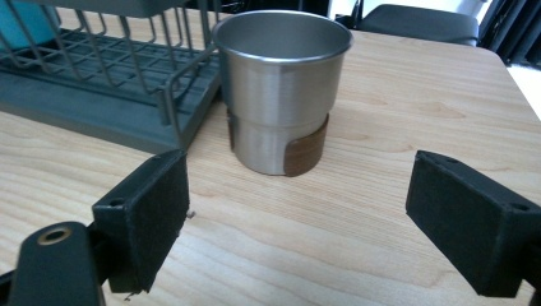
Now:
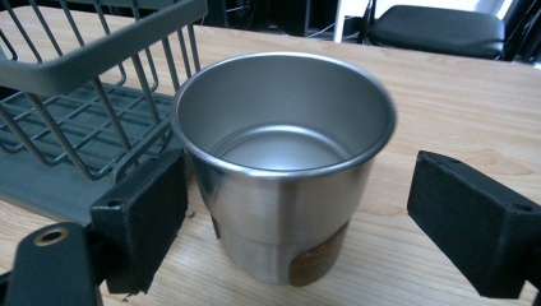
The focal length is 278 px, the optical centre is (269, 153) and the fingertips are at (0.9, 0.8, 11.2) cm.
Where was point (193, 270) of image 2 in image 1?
[213, 168]
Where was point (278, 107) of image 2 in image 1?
[277, 45]
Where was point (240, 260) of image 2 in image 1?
[249, 155]
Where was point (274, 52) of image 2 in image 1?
[276, 11]
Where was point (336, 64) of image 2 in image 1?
[318, 18]
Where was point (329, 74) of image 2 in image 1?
[313, 25]
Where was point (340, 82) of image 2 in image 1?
[319, 29]
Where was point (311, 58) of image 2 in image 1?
[302, 14]
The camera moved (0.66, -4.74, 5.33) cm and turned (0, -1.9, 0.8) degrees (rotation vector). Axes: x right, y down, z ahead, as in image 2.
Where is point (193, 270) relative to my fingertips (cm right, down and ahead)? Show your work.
Same point in image 1: (213, 168)
Lens distortion: small
Without the rotation = (213, 168) rotated by (0, 1.9, -0.8) degrees = (223, 169)
Disparity in y = 169 - 270 = -101 px
Pixels from centre = 169 - 153 = 16 px
Depth = (focal length * move down - pixels from centre * move ahead) / disparity = (278 * (-4.74) - 16 * 5.33) / (-101) = (-1317.72 - 85.28) / (-101) = -1403 / (-101) = 13.9 cm
Right of the camera = (x - centre x) * depth / focal length = (193 - 269) * 13.9 / 278 = -3.8 cm
Down from the camera = (y - centre y) * depth / focal length = (270 - 153) * 13.9 / 278 = 5.8 cm
From the fingertips = (right, down, depth) - fingertips = (-3.8, 5.8, 13.9) - (0.9, 0.8, 11.2) = (-4.7, 5.0, 2.7) cm
Would closing now pinch that exact spot? no
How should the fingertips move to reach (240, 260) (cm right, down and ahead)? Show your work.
Same point in image 1: (249, 155)
Lens distortion: small
Without the rotation = (249, 155) rotated by (0, 1.9, -0.8) degrees = (258, 155)
Disparity in y = 155 - 260 = -105 px
Pixels from centre = 155 - 153 = 2 px
Depth = (focal length * move down - pixels from centre * move ahead) / disparity = (278 * (-4.74) - 2 * 5.33) / (-105) = (-1317.72 - 10.66) / (-105) = -1328.38 / (-105) = 12.7 cm
Right of the camera = (x - centre x) * depth / focal length = (240 - 269) * 12.7 / 278 = -1.3 cm
Down from the camera = (y - centre y) * depth / focal length = (260 - 153) * 12.7 / 278 = 4.9 cm
From the fingertips = (right, down, depth) - fingertips = (-1.3, 4.9, 12.7) - (0.9, 0.8, 11.2) = (-2.2, 4.1, 1.5) cm
Would closing now pinch that exact spot? no
